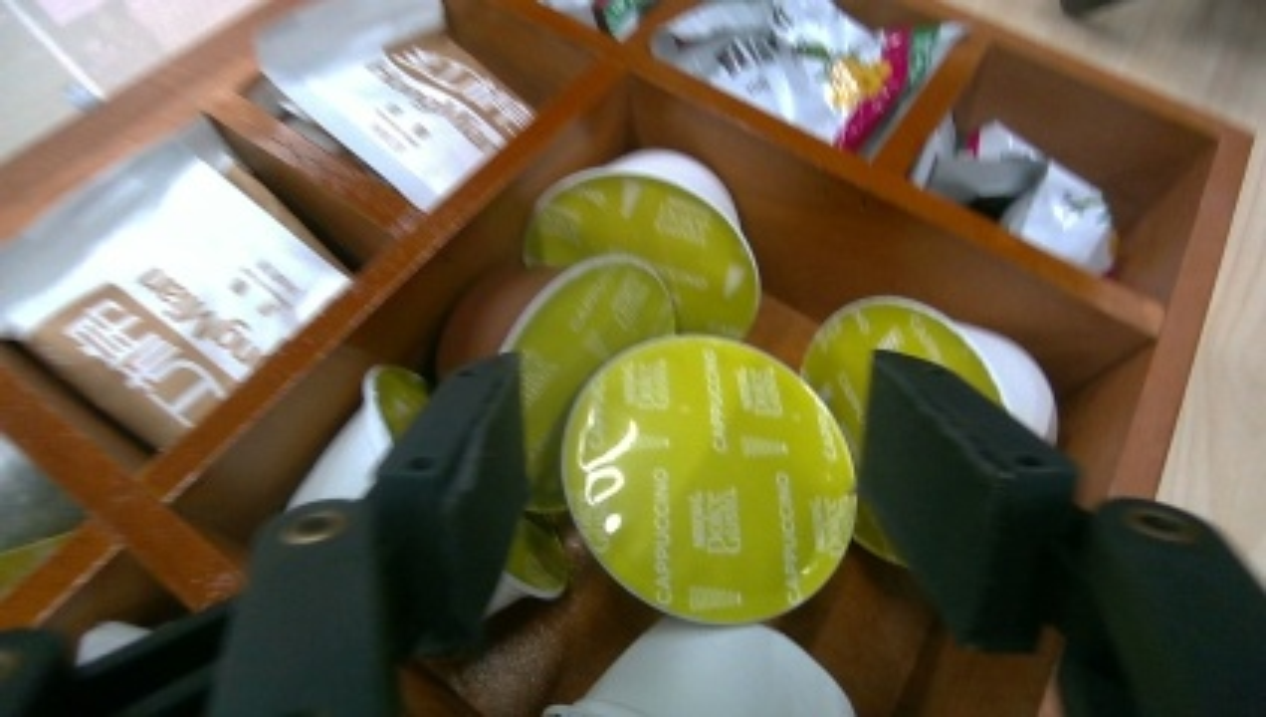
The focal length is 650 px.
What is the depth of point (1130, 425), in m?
0.109
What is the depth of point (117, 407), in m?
0.117
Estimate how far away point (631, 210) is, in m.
0.132
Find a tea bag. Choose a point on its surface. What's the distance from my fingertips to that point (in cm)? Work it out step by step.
Where the fingertips would meet: pixel (688, 401), depth ≈ 11.4 cm
Tea bag: pixel (159, 282), depth ≈ 12.6 cm
Ahead = object depth - fingertip depth = 12.6 - 11.4 = 1.2 cm
Right of the fingertips ≈ -10.2 cm
Down from the fingertips ≈ -2.2 cm
Total distance = sqrt(ahead^2 + right^2 + down^2) = sqrt(1.2^2 + (-10.2)^2 + (-2.2)^2) = 10.5 cm
